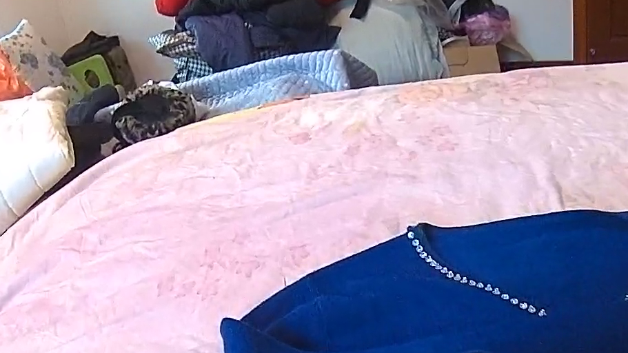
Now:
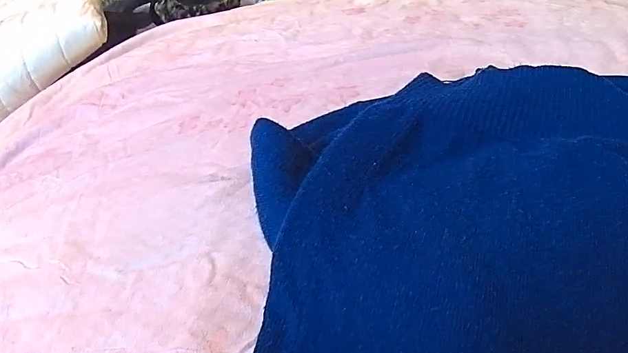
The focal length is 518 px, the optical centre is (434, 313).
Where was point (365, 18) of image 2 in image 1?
[310, 149]
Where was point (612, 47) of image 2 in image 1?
[534, 168]
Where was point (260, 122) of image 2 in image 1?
[226, 320]
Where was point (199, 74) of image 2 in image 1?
[167, 221]
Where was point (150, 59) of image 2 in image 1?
[119, 194]
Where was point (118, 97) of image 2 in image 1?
[96, 242]
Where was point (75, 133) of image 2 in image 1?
[63, 283]
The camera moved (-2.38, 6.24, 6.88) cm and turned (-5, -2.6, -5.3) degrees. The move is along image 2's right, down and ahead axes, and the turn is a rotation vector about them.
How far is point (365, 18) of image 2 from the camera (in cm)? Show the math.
Match in image 1: (310, 149)
Lens distortion: too large to triangulate
Depth by eye ≈ 48.1 cm
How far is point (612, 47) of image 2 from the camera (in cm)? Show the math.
Match in image 1: (534, 168)
Lens distortion: too large to triangulate
Depth by eye ≈ 38.9 cm
